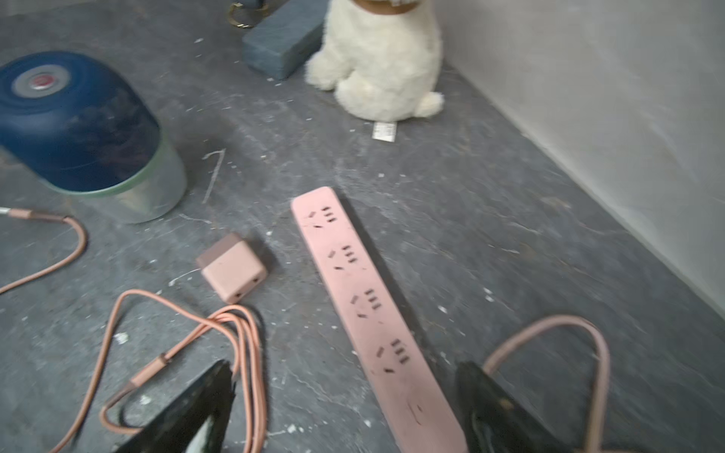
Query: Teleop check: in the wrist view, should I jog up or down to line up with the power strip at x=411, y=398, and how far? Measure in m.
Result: 0.107 metres down
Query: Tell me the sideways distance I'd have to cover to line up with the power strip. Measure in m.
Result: 0.047 metres to the right
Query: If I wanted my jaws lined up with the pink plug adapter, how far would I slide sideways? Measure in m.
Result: 0.101 metres to the left
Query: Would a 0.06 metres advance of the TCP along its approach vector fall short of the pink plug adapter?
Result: Yes
